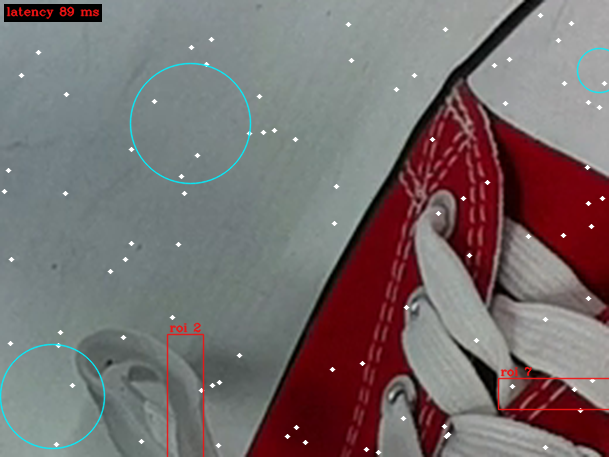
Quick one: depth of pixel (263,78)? Approx. 21.7 cm
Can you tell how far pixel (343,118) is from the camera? Approx. 20.1 cm
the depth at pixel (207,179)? Approx. 22.5 cm
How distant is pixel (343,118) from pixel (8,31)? Approx. 16.8 cm
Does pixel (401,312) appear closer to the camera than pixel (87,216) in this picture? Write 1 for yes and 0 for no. 1
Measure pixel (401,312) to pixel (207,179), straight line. Approx. 9.7 cm
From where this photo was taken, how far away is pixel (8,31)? Approx. 29.9 cm
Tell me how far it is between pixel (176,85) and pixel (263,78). Approx. 3.4 cm
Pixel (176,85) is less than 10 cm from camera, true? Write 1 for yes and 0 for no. 0
